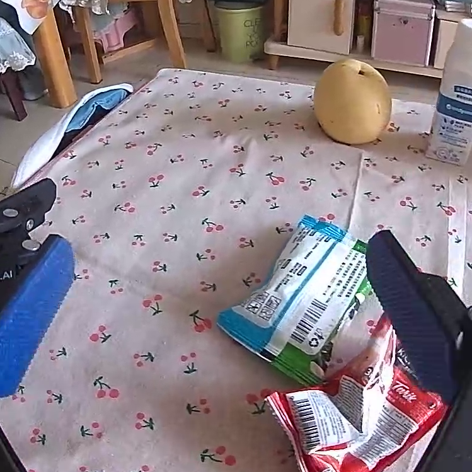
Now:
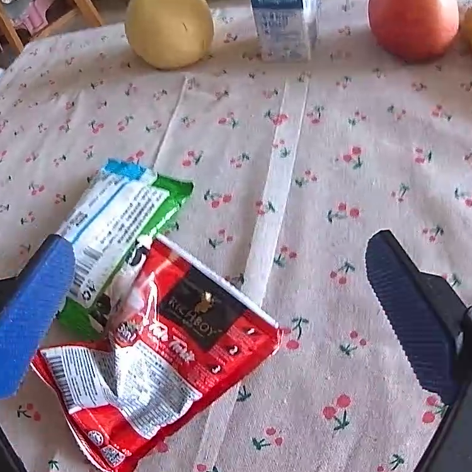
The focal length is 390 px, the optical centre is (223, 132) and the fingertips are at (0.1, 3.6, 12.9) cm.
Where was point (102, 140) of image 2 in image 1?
[286, 194]
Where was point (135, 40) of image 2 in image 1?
[324, 108]
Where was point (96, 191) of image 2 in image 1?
[308, 245]
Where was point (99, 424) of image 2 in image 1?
[333, 461]
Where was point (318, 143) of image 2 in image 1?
out of view
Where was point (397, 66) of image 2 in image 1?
out of view
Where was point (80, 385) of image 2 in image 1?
[329, 425]
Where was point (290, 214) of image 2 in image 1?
[467, 290]
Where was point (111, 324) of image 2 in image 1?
[352, 370]
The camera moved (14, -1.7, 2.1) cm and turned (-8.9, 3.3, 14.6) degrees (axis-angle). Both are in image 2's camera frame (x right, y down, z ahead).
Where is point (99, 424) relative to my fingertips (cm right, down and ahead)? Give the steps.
In image 1: (333, 461)
Lens distortion: too large to triangulate
Estimated depth ≈ 13.7 cm
Right of the camera ≈ -5.8 cm
Down from the camera ≈ 13.7 cm
From the fingertips = (right, down, depth) − fingertips = (-5.8, 13.7, 13.7) − (0.1, 3.6, 12.9) = (-5.9, 10.1, 0.8) cm
Would the fingertips close on that exact spot? no
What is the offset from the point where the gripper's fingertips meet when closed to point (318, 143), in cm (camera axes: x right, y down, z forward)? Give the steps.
In image 1: out of view, so can't triangulate
Estimated depth ≈ 25.4 cm
Right of the camera = (x − centre x) × depth / focal length = (318 − 223) × 25.4 / 390 = 6.2 cm
Down from the camera = (y − centre y) × depth / focal length = (143 − 132) × 25.4 / 390 = 0.7 cm
From the fingertips = (right, down, depth) − fingertips = (6.2, 0.7, 25.4) − (0.1, 3.6, 12.9) = (6.1, -2.9, 12.5) cm
Would the fingertips close on that exact spot? no
